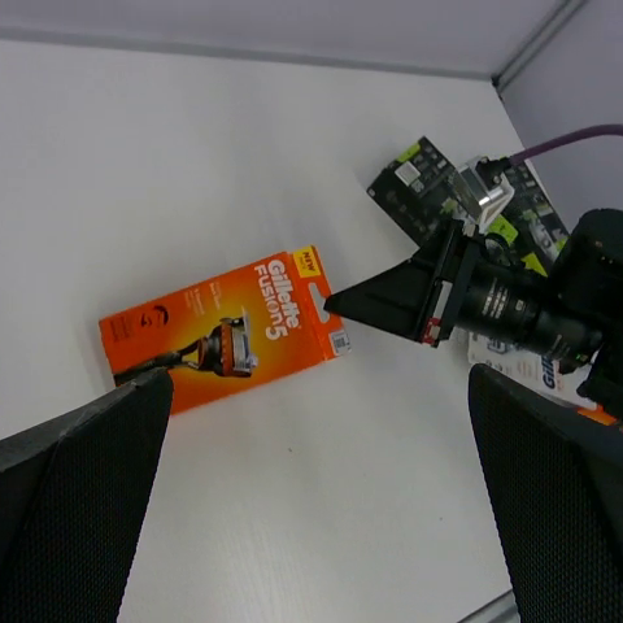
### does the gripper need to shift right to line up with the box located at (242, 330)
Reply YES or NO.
NO.

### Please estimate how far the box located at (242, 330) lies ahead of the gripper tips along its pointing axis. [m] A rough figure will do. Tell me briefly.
Estimated 0.18m.

